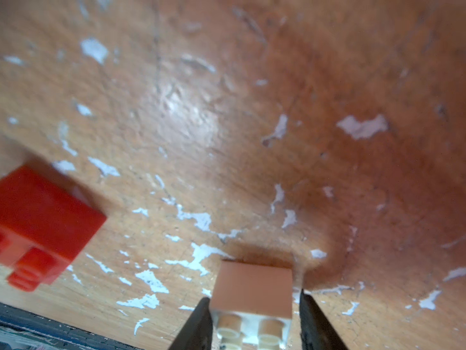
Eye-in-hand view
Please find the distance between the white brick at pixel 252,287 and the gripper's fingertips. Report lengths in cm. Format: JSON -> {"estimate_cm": 1.7}
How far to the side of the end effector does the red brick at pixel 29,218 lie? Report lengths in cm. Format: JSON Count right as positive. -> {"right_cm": -7.5}
